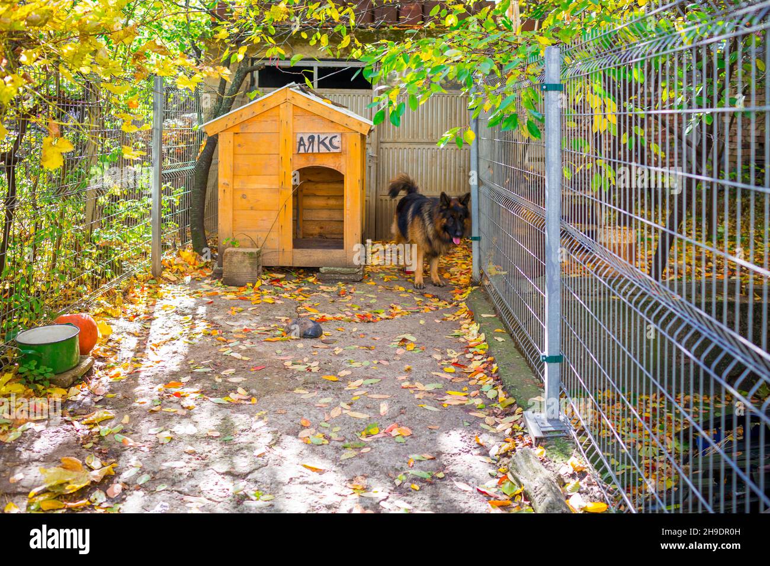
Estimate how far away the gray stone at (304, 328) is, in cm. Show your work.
Endpoints: (286, 329), (322, 330)
Actual span ≈ 30.9 cm
Span in the image = √((322 − 286)² + (330 − 329)²) = 36 px
Focal length ≈ 690 px
Distance = focal length × actual span / span in the image = 690 × 30.9 / 36 = 592.2 cm
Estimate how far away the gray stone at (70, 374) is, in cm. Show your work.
Endpoints: (55, 386), (93, 358)
Actual span ≈ 30.7 cm
Span in the image = √((93 − 55)² + (386 − 358)²) = 47 px
Distance = focal length × actual span / span in the image = 690 × 30.7 / 47 = 450.7 cm
